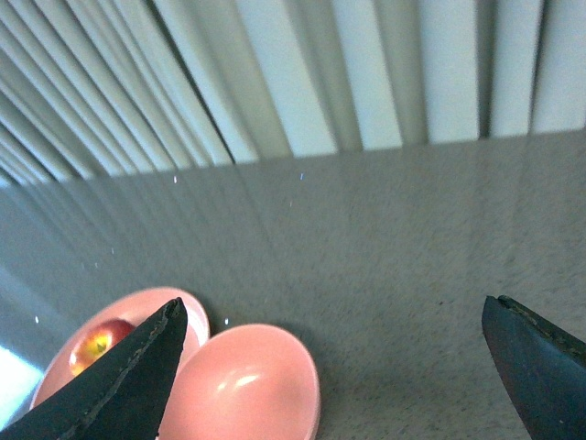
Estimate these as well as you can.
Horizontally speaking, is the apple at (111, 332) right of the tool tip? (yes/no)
no
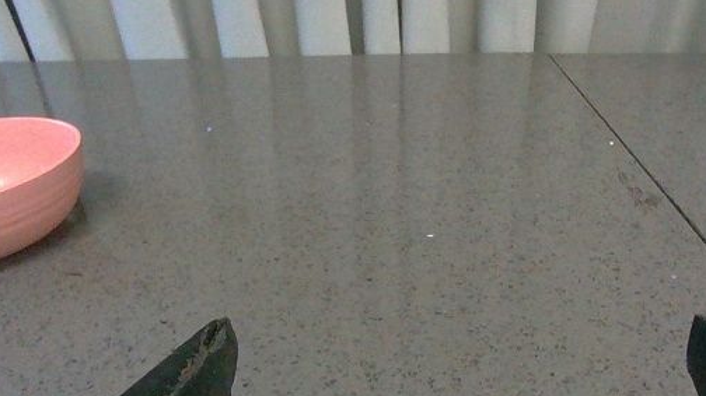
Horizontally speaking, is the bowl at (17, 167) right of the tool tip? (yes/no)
no
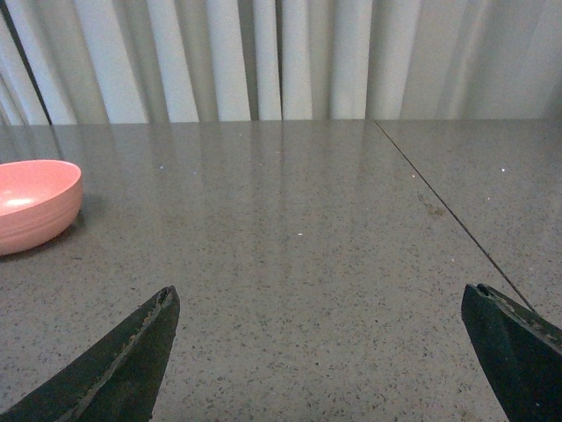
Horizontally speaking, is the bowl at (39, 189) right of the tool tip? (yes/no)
no
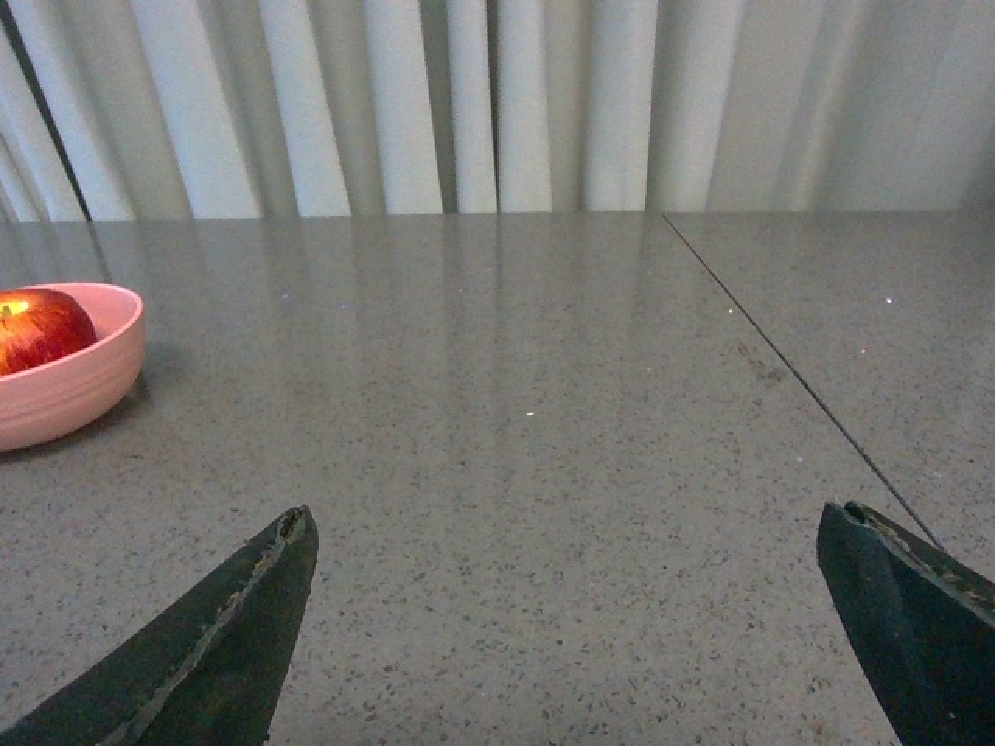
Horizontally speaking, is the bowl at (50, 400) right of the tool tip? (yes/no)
no
